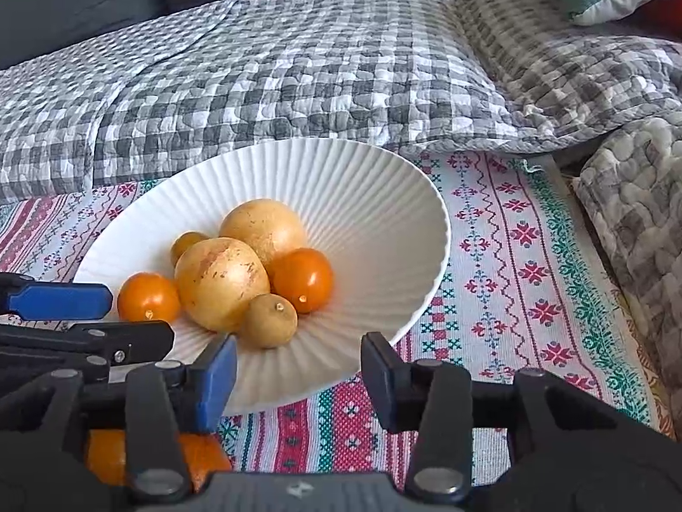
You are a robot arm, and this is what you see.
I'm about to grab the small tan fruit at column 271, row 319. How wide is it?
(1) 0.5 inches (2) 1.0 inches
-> 2
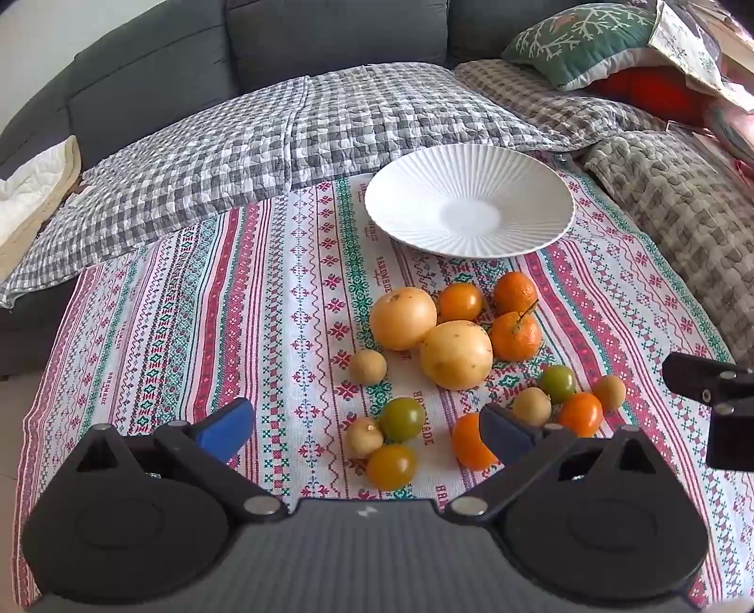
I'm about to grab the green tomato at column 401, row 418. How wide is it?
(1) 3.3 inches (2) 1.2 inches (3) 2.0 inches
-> 2
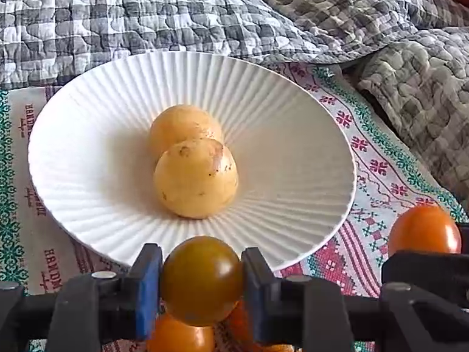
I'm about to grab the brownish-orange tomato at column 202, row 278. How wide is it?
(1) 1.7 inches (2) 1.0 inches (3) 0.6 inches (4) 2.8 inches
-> 2
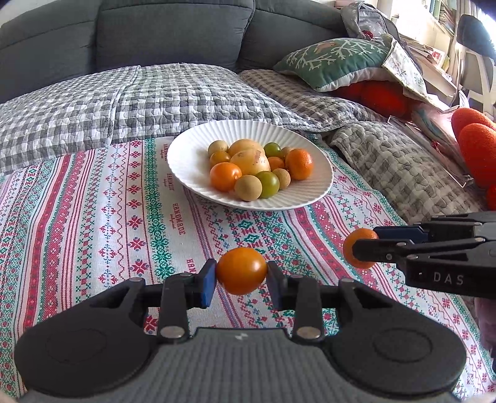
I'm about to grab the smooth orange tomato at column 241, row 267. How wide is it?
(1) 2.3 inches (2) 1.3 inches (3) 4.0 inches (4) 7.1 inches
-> 2
